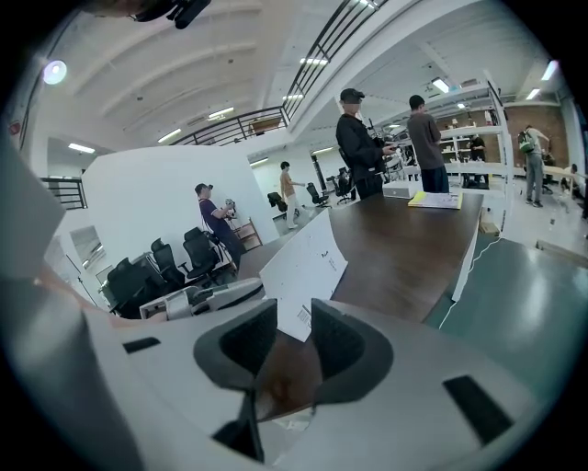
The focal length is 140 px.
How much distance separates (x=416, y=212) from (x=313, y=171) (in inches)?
223.48

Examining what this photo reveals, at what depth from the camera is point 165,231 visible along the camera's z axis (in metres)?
2.07

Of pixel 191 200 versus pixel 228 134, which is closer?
pixel 191 200

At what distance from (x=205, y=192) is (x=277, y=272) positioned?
2.13 m

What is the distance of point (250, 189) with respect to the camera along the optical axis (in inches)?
102.87

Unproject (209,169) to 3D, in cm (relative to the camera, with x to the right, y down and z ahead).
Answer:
(-160.3, -120.1, 225.6)

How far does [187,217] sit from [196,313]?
281.3cm

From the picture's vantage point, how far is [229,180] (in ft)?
7.98

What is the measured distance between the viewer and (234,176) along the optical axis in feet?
8.07

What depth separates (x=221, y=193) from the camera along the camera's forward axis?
240.9cm

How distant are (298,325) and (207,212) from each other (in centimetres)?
201.9

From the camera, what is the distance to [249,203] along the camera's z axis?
8.633 feet

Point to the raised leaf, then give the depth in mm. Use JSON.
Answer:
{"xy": [302, 267], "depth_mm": 292}

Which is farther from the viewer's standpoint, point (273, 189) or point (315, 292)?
point (273, 189)

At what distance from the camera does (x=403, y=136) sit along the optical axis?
4.610 feet

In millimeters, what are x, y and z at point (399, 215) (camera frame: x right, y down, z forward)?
(497, -83, 564)

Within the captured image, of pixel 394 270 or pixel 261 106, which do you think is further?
pixel 261 106

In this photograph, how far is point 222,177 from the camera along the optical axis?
237.7 centimetres
